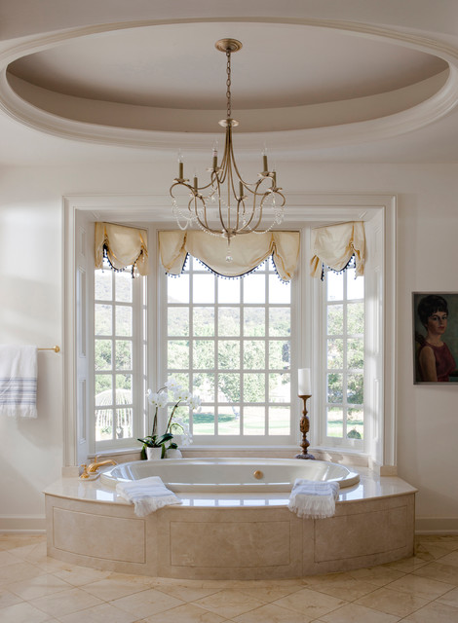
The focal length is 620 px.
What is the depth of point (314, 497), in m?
3.539
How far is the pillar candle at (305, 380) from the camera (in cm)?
478.5
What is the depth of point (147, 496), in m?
3.604
